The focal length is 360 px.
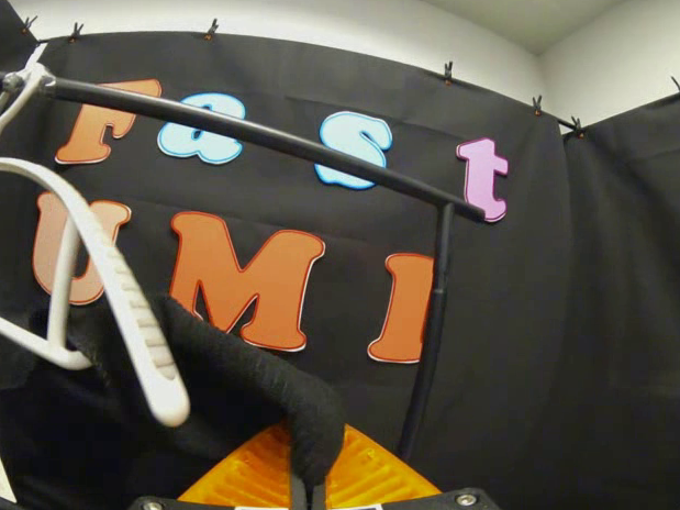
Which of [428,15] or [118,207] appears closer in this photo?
[118,207]

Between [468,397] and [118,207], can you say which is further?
[468,397]

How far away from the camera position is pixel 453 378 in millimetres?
887

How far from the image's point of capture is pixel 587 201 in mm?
1010

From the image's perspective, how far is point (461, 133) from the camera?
100.3 centimetres

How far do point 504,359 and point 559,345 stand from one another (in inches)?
9.60

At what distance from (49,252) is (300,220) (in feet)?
2.389

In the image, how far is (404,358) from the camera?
868 mm

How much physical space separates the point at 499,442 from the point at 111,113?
5.459 ft

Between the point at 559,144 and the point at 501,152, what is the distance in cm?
32.5

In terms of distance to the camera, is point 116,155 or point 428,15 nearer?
point 116,155

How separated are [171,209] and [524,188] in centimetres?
105.2

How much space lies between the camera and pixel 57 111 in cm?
76.6

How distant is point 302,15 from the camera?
1.520 metres

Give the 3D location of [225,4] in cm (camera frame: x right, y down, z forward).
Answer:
(-53.3, -145.1, 129.3)

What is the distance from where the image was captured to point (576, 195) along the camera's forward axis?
105.7 cm

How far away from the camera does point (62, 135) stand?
76.8 centimetres

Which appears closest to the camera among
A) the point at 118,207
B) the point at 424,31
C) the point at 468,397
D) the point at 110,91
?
the point at 110,91

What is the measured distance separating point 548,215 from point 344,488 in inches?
46.83

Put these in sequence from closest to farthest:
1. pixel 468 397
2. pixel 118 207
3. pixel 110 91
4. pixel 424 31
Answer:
1. pixel 110 91
2. pixel 118 207
3. pixel 468 397
4. pixel 424 31

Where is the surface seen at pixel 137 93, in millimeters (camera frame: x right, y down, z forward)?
(-145, -135, 202)

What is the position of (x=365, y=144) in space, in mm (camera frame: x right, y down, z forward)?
(75, -343, 926)

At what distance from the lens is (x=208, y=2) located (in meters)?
1.257
